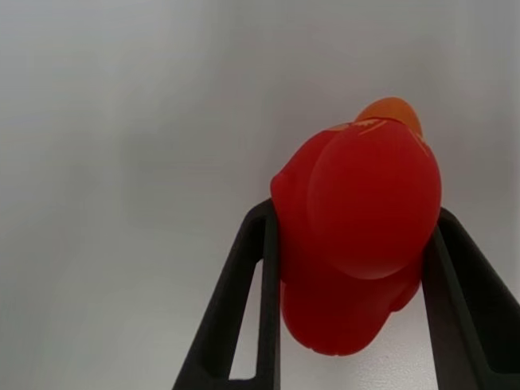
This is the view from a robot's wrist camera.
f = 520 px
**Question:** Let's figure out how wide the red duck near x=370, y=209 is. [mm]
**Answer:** About 33 mm across.

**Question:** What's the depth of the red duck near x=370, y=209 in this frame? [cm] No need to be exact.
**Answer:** Depth: 10 cm.

